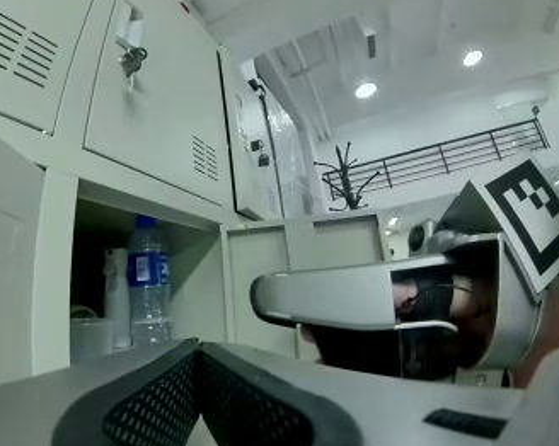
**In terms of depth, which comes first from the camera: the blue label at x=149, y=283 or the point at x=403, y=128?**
the blue label at x=149, y=283

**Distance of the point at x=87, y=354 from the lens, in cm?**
22.0cm

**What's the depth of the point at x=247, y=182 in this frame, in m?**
0.492m

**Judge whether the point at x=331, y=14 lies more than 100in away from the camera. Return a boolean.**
false

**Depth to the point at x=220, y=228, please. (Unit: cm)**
39.2cm

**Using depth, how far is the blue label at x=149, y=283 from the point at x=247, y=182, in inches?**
10.4in

